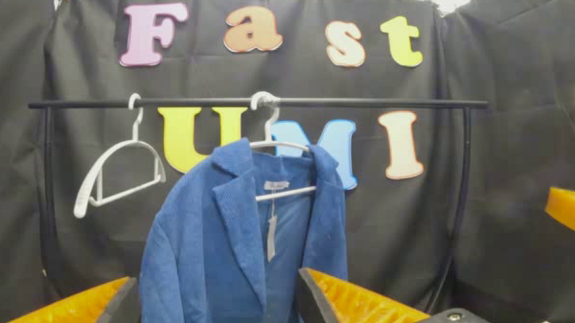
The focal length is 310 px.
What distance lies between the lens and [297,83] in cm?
110.3

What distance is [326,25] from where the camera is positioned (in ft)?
3.65

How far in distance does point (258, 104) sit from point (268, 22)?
82.4 centimetres

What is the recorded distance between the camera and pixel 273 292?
0.61 meters

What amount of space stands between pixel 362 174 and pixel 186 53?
34.87 inches

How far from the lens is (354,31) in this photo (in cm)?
112.3

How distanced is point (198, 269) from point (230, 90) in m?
0.88

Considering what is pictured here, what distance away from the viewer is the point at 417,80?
113.1cm

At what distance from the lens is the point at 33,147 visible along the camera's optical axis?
87.7 centimetres

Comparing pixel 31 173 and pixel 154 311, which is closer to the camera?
pixel 154 311

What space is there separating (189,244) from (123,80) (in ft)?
3.13

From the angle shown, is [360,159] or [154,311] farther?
[360,159]

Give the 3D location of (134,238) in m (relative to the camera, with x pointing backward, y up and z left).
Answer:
(-1.014, -0.346, 0.550)

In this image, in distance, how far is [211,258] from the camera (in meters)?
0.45

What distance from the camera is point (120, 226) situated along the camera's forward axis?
1.00m

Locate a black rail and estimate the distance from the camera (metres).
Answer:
(256, 102), 0.515 metres

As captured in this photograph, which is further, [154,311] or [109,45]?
[109,45]

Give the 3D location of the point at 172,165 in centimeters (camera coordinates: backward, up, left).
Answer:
(-106.1, -2.2, 41.5)

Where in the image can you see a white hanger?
(268, 139)
